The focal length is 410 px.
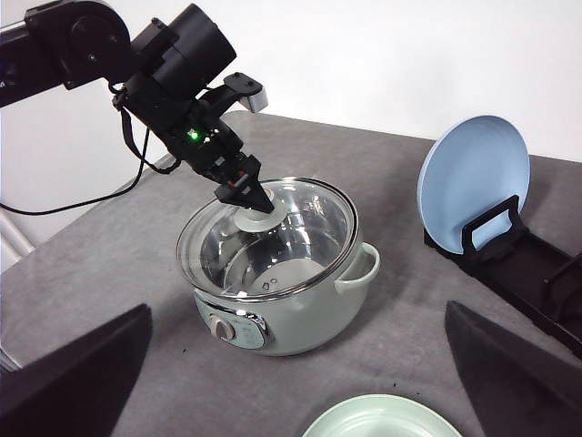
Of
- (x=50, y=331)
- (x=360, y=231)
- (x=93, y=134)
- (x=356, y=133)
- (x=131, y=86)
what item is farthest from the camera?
(x=93, y=134)

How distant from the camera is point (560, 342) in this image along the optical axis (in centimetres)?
49.9

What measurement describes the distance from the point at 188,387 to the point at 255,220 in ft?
0.804

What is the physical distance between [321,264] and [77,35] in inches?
17.43

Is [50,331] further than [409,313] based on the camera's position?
Yes

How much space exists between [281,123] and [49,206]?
959 millimetres

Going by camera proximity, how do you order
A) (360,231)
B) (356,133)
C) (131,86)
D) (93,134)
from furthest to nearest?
(93,134) → (356,133) → (360,231) → (131,86)

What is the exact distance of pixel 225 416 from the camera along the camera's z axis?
0.515 meters

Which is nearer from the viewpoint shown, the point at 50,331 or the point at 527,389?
the point at 527,389

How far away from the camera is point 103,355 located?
8.3 centimetres

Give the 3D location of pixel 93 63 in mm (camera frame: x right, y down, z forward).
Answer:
(-166, -124, 334)

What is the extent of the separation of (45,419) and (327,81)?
3.103 ft

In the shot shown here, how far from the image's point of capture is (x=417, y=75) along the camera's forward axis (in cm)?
81.0

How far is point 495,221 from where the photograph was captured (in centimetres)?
61.8

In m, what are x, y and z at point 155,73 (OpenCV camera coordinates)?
(-0.129, -0.130, 0.372)

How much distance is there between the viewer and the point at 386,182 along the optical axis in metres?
0.794

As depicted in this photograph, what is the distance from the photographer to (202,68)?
382 millimetres

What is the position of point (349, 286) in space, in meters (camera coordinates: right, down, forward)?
(0.060, 0.081, 0.483)

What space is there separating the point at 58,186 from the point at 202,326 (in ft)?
3.737

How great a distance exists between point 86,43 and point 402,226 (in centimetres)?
53.0

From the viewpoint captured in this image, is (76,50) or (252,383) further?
(252,383)

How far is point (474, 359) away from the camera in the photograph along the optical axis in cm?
9.5

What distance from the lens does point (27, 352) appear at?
2.156ft
